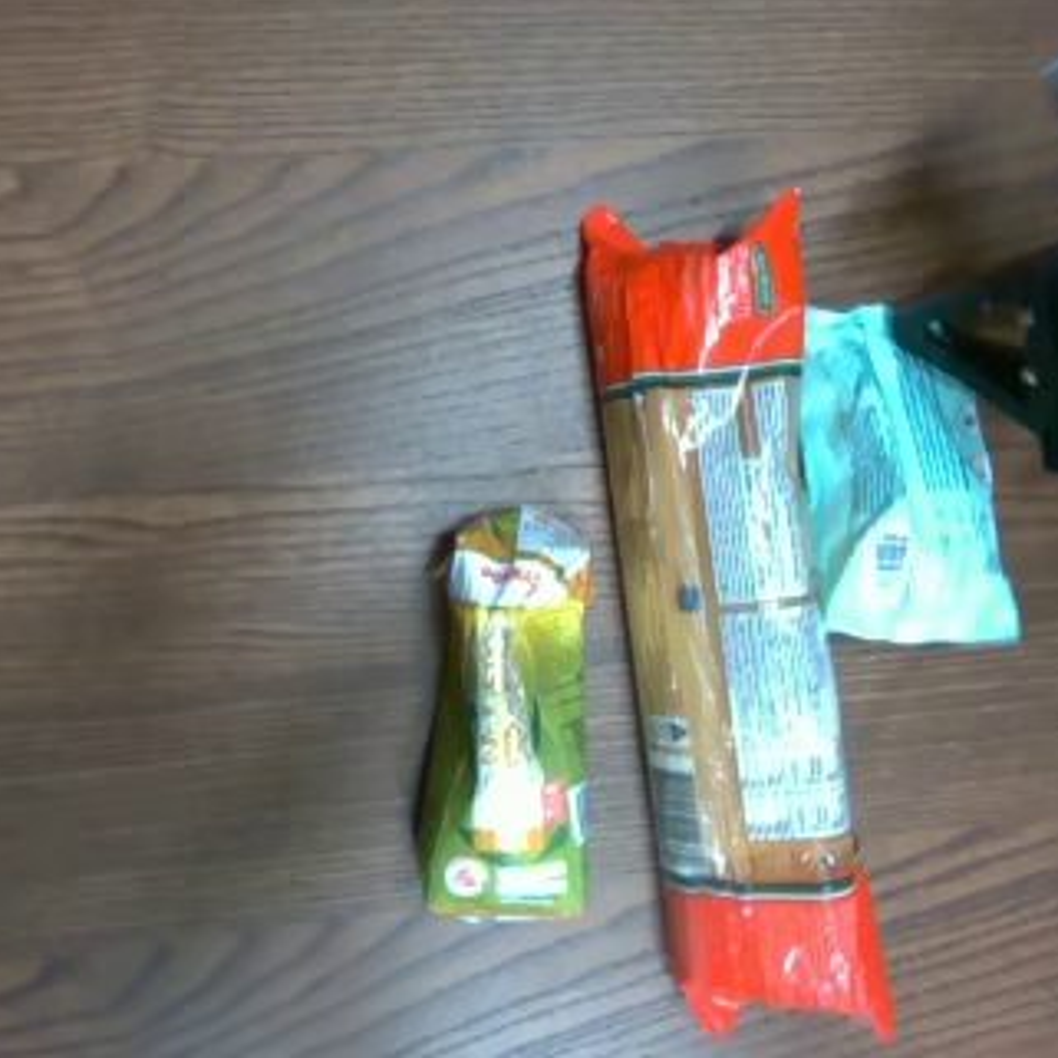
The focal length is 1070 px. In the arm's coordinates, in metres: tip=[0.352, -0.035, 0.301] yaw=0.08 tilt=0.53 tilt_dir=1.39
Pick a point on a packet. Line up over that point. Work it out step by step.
Packet: at (693, 304)
Spot straight below the gripper: (380, 604)
Offset right in the picture ≈ 0.104 m
Offset up in the picture ≈ 0.107 m
Picture right, in the arm's axes = (cos(yaw), sin(yaw)) = (cos(0.08), sin(0.08)) = (0.997, 0.080)
Picture up, in the arm's axes = (-sin(yaw), cos(yaw)) = (-0.080, 0.997)
Move = offset right × picture right + offset up × picture up = 0.104 × (0.997, 0.080) + 0.107 × (-0.080, 0.997) = (0.095, 0.115) m
Goal = tip + move = (0.352, -0.035) + (0.095, 0.115) = (0.447, 0.080) m
Length of the move = √(0.095² + 0.115²) = 0.149 m
Lined up already (within 0.02 m)? 0.149 ≥ 0.02, so no
